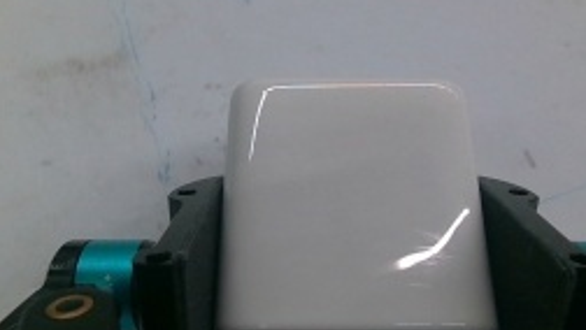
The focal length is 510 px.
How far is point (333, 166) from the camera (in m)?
0.08
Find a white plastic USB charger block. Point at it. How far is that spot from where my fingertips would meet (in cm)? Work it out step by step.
Where the fingertips would meet: pixel (345, 244), depth ≈ 11.4 cm
White plastic USB charger block: pixel (354, 256), depth ≈ 7.7 cm
Forward = object depth − fingertip depth = 7.7 − 11.4 = -3.7 cm
Right of the fingertips ≈ -0.2 cm
Down from the fingertips ≈ -0.1 cm
Distance = √(forward² + right² + down²) = √((-3.7)² + (-0.2)² + (-0.1)²) = 3.7 cm
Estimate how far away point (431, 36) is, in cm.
15.2
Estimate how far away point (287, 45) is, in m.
0.15
